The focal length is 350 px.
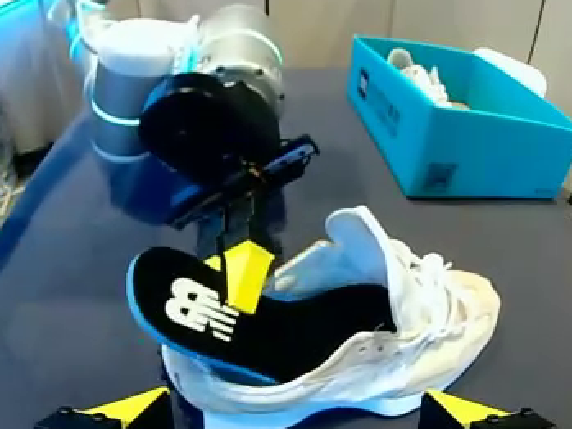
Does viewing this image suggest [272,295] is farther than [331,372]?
Yes

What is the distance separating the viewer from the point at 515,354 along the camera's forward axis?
272 millimetres

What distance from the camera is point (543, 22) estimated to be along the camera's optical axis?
1256 mm

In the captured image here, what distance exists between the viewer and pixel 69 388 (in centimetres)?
25.3

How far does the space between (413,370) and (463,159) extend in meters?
0.301

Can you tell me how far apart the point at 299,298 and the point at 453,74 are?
0.693 m

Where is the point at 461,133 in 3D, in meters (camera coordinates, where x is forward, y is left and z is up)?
(0.383, -0.214, 0.108)

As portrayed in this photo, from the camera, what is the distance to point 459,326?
0.745ft

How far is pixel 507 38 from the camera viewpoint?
1.424 metres

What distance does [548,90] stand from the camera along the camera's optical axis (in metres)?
1.466

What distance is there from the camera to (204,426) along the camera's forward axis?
237 millimetres

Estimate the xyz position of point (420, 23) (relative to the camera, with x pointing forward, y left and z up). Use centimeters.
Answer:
(155.7, -69.3, 105.8)

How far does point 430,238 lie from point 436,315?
20.2 cm

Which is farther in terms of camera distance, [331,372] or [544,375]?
[544,375]

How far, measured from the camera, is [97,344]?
0.291m

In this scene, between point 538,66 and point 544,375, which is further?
point 538,66

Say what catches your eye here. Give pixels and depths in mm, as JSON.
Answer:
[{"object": "insole", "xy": [226, 313], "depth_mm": 188}]

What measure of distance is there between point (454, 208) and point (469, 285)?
0.672 feet
